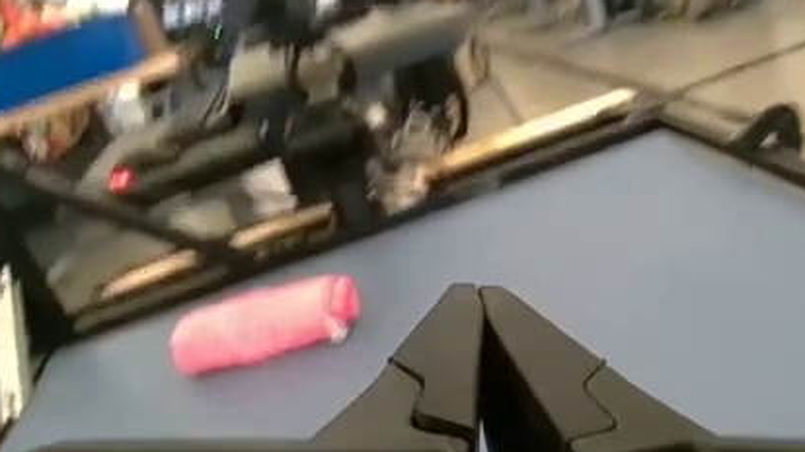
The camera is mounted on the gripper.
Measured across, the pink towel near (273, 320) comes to 6.3 cm.
